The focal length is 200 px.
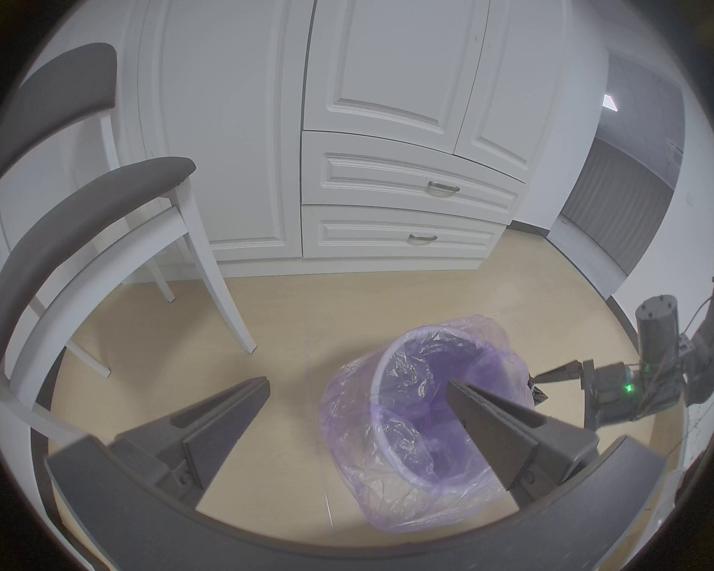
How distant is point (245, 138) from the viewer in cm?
32.9

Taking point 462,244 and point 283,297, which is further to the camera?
point 462,244

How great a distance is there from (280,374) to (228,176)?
19.60 inches

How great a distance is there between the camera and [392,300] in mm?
647

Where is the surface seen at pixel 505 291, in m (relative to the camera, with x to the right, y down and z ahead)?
(0.704, 0.029, 0.784)

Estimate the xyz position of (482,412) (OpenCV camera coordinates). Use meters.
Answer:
(0.050, 0.050, 0.060)

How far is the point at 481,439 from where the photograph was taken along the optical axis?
5.9cm

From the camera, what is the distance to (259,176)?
402mm

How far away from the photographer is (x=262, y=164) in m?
0.384

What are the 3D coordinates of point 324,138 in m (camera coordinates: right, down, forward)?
(-0.073, -0.331, 0.372)

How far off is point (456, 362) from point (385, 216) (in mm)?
438

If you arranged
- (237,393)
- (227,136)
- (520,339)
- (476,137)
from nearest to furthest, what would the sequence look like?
(237,393) < (227,136) < (476,137) < (520,339)

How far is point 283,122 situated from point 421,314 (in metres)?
0.651

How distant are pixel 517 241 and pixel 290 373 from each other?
5.872 feet

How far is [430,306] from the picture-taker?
650 millimetres

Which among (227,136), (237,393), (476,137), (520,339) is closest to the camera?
(237,393)

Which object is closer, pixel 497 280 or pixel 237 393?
pixel 237 393

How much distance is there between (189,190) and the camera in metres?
0.181

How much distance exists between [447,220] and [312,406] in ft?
2.201

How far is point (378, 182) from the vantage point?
47.6cm

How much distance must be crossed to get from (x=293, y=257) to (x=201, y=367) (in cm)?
41.8

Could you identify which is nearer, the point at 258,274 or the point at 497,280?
the point at 258,274

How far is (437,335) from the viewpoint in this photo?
28.7 cm
